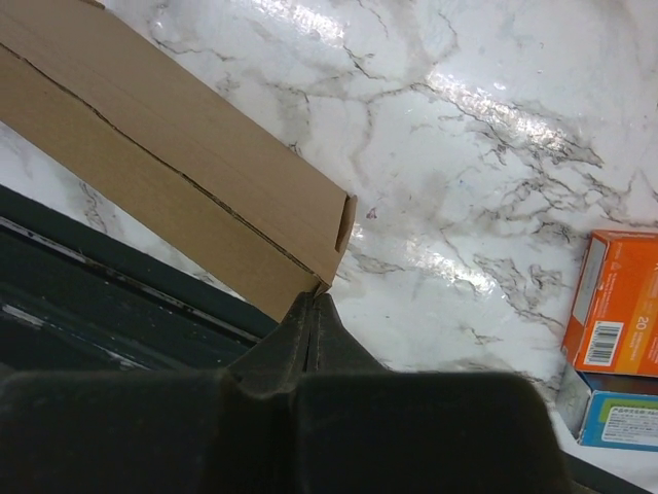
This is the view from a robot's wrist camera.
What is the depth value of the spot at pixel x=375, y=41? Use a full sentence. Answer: The spot at pixel x=375, y=41 sits 251 mm from the camera.
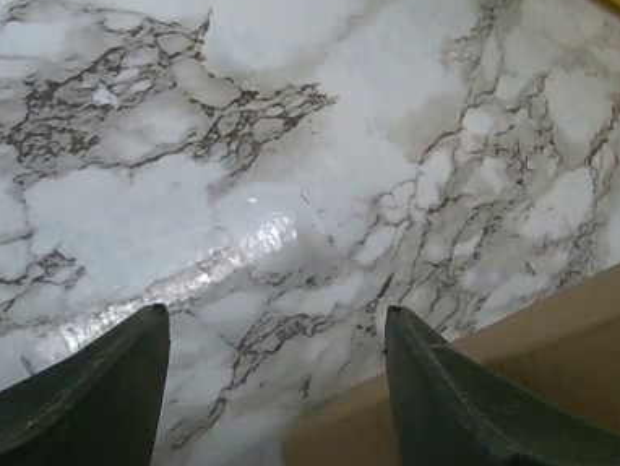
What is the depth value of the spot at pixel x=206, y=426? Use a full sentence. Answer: The spot at pixel x=206, y=426 sits 186 mm from the camera.
